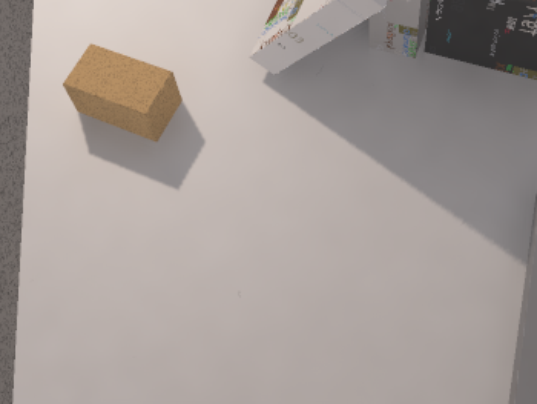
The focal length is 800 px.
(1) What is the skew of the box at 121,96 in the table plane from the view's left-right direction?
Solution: 26°
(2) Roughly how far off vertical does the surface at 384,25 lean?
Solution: 0°
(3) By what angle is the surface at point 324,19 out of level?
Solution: 90°
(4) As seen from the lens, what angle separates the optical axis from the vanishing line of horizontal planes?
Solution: 64°
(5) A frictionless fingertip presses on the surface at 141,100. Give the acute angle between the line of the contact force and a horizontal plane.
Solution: 89°
